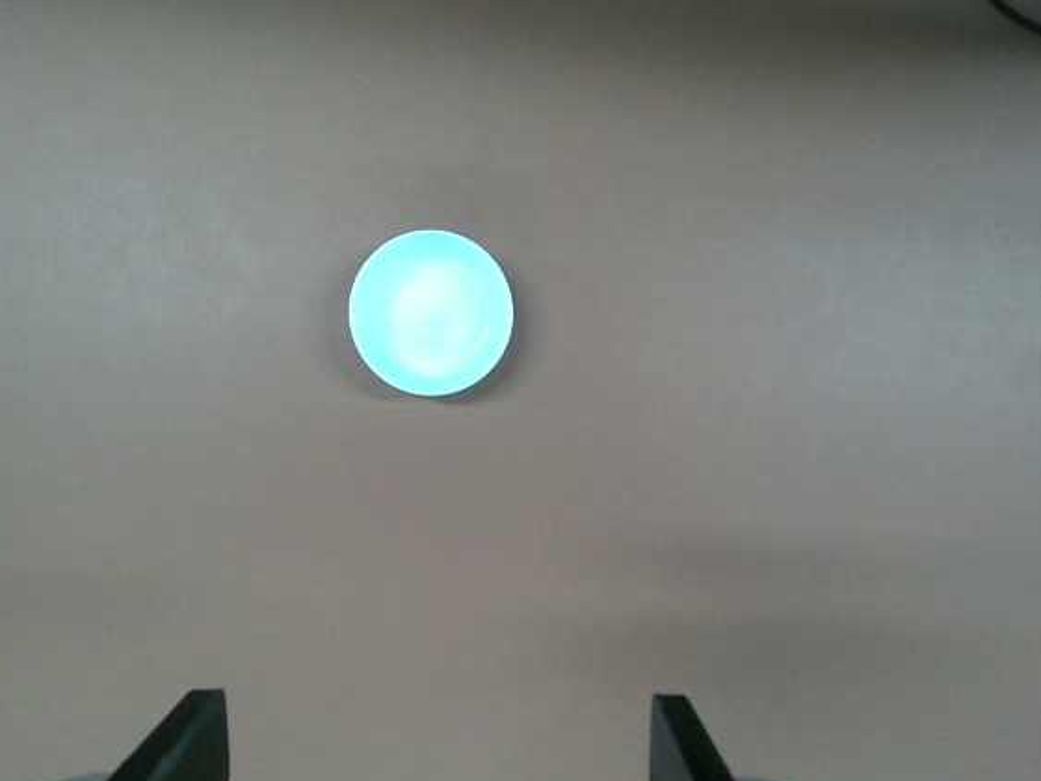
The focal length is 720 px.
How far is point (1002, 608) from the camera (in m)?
0.615
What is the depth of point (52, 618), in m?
0.589
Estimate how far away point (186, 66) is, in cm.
54.6
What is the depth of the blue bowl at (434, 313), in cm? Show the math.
Real size ≈ 12.6 cm
Opposite edges: (373, 371), (490, 254)
Size in pixels = sqrt((490 - 373)^2 + (371 - 254)^2) = 165 px
Depth = focal length * real size / size in pixels = 720 * 12.6 / 165 = 55.0 cm
